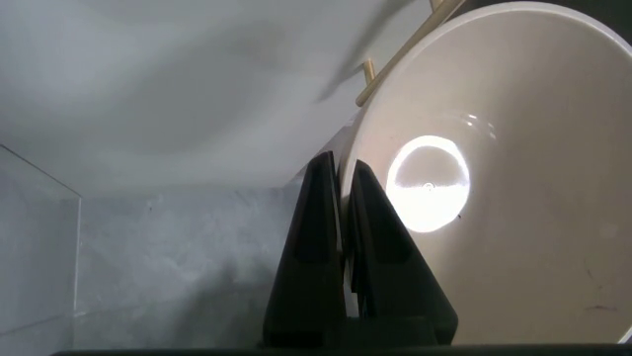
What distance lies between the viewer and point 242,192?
29.87 inches

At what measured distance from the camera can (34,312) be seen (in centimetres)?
48.3

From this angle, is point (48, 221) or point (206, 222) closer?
point (48, 221)

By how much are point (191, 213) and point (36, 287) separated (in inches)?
11.03

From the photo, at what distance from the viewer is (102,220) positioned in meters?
0.63

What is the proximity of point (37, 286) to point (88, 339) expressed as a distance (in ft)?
0.57

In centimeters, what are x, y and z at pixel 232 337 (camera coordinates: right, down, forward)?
(-17.3, 32.5, 67.2)

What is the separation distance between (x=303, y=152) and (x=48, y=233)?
43.3cm

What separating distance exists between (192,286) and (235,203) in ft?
0.65

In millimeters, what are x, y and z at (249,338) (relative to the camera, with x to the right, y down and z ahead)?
(-141, 334, 686)

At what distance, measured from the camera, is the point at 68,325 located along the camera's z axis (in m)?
0.58

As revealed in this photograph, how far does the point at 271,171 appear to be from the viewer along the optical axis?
1.924 feet

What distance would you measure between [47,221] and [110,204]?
0.13m

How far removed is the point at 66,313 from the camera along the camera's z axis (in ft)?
1.88

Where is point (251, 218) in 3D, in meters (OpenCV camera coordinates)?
(-0.150, 0.084, 0.754)

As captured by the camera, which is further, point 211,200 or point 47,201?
point 211,200

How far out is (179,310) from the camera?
65.4 centimetres

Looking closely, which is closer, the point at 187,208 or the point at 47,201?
the point at 47,201

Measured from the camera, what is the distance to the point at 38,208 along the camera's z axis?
47.5 centimetres

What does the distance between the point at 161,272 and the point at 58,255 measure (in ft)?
0.58

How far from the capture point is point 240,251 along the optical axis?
0.73m
